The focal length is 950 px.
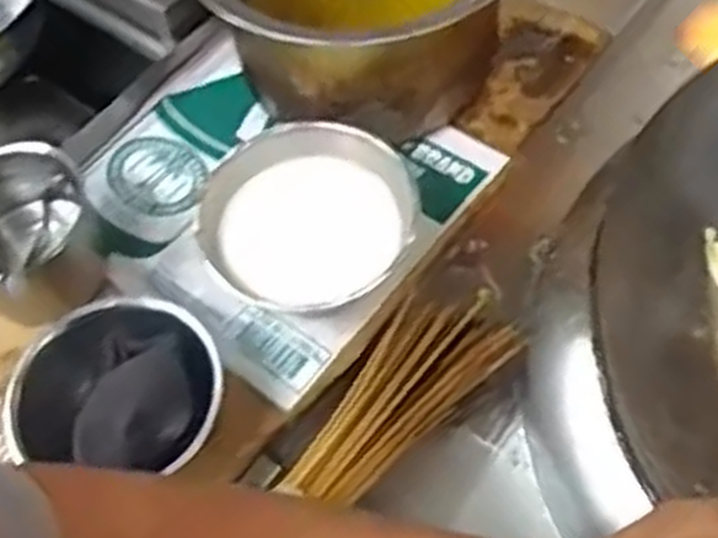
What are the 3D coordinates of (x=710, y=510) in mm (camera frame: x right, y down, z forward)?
(163, 112, 437)

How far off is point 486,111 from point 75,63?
2.748 feet

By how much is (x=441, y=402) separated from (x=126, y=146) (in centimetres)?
37.4

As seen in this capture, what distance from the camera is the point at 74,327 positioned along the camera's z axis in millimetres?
707

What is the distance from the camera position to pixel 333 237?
72.7cm

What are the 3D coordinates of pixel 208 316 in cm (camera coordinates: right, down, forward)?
(-12.2, 3.8, 76.2)

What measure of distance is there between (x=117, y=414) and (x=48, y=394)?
0.238ft

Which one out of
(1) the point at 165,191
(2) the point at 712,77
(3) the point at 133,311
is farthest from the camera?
(1) the point at 165,191

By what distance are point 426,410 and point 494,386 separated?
8.0 centimetres

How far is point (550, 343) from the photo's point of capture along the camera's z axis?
0.71m

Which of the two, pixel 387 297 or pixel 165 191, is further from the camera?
pixel 165 191

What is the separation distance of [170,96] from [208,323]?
24.8 cm

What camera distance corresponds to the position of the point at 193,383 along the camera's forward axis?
0.67 metres

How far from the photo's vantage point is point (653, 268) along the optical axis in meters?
0.64

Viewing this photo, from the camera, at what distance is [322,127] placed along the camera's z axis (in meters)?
0.76

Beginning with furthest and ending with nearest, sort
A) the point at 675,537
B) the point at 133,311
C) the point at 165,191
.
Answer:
the point at 165,191, the point at 133,311, the point at 675,537

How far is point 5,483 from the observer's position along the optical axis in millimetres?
360

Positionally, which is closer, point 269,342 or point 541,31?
point 269,342

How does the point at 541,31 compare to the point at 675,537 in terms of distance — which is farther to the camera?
the point at 541,31

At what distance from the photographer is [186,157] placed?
84.5 cm

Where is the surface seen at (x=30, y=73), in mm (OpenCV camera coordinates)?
(-501, -299, 1442)

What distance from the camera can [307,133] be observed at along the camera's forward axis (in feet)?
2.49

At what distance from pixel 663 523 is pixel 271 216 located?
40.5cm
